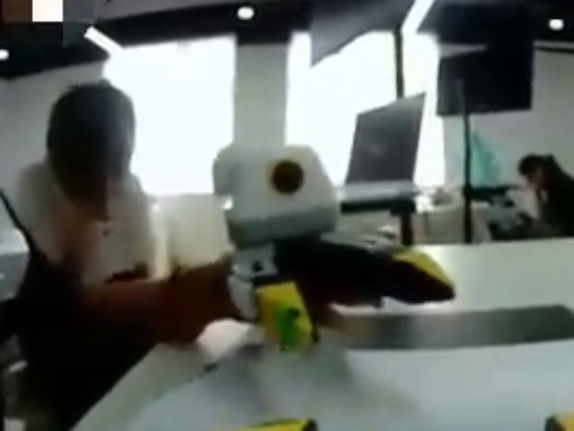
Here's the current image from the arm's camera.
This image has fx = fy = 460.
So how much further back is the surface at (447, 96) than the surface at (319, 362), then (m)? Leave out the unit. 1.89
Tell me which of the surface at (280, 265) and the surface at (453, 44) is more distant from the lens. surface at (453, 44)
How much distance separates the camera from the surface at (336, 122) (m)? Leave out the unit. 4.70
